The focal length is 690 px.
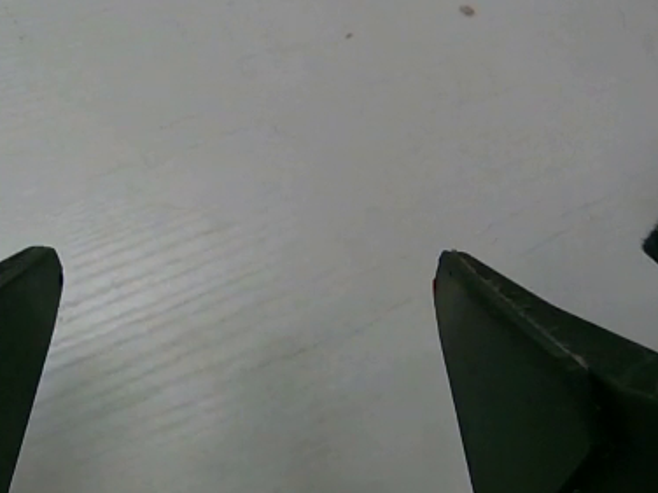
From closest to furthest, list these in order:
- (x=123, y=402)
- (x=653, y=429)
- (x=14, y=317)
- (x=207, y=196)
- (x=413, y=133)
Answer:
(x=653, y=429) < (x=14, y=317) < (x=123, y=402) < (x=207, y=196) < (x=413, y=133)

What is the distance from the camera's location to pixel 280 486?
202mm

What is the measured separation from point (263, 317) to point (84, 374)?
5.5 cm

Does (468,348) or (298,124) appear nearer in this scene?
(468,348)

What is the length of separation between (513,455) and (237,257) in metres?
0.126

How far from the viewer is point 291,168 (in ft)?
0.761

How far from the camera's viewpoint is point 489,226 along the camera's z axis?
9.73 inches

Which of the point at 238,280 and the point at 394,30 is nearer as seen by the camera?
the point at 238,280

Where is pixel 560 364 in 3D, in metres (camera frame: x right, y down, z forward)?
(0.029, 0.015, 0.090)

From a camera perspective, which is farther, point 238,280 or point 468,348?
point 238,280

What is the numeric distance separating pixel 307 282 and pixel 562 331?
0.127 metres

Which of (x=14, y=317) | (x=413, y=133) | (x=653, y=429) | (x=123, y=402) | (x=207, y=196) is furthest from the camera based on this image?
(x=413, y=133)

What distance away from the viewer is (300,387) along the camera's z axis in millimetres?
212

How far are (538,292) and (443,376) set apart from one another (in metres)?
0.048

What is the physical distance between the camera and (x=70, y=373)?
0.635ft

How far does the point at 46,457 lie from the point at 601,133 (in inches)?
8.95

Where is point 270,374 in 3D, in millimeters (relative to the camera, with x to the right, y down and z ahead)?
(-18, 38, 210)

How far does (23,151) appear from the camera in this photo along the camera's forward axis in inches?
8.15

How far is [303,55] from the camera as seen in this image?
24.6 centimetres

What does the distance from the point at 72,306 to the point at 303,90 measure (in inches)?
4.26

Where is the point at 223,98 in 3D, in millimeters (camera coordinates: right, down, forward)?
(-37, -51, 232)

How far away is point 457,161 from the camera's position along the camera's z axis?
0.825 feet

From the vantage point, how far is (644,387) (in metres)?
0.079
